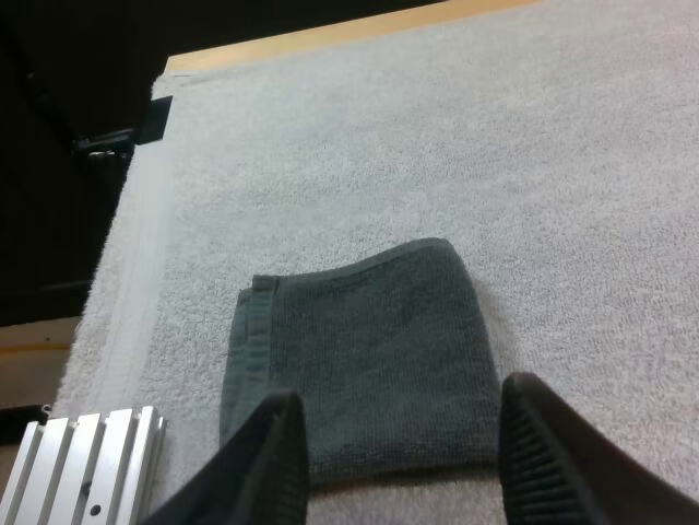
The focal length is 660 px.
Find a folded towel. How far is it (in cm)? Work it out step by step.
Location: (362, 362)
Edge pixels: (223, 384), (489, 347)
Apparent span = √((489 - 223)² + (384 - 347)²) = 269 px
Actual span ≈ 14.2 cm
Distance = focal length × actual span / apparent span = 660 × 14.2 / 269 = 34.8 cm
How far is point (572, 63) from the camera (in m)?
0.503
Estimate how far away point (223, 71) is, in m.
0.579
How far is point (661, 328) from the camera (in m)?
0.346
